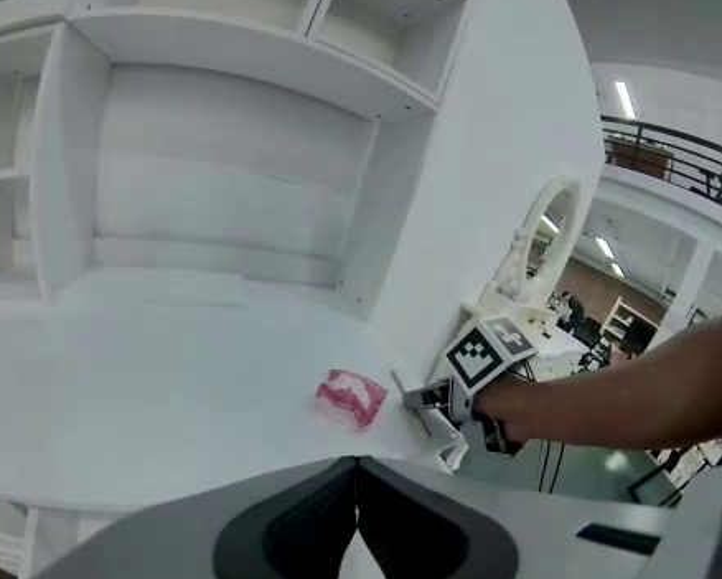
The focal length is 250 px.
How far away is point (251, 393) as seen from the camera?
29.5cm

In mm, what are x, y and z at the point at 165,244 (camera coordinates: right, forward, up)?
(-488, 538, 131)

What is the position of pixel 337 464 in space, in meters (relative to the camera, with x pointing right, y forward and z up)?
(-0.010, 0.087, -0.072)

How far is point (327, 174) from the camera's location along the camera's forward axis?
677 mm

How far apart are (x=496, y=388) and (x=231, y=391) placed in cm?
32.9

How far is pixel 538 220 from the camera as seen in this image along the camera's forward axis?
3.742ft

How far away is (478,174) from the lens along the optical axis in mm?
910

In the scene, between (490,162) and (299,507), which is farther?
(490,162)

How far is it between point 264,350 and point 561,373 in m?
1.607

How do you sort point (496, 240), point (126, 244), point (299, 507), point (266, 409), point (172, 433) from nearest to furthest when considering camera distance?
point (299, 507), point (172, 433), point (266, 409), point (126, 244), point (496, 240)

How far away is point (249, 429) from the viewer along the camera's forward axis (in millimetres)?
242

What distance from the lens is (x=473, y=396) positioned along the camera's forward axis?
0.829ft

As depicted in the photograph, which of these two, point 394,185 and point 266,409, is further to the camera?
point 394,185

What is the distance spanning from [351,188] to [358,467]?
737 millimetres

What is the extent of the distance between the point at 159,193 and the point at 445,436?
2.610 feet

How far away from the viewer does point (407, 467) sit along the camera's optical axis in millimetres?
84

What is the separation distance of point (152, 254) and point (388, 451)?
68.8cm

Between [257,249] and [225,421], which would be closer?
[225,421]

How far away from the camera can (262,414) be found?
0.269 m

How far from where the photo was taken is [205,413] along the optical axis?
0.240m

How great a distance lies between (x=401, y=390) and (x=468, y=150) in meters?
0.876

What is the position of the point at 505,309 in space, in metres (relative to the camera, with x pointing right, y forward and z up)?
(0.708, 1.136, -0.078)

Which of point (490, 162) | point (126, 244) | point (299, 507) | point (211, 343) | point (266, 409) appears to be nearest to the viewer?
point (299, 507)
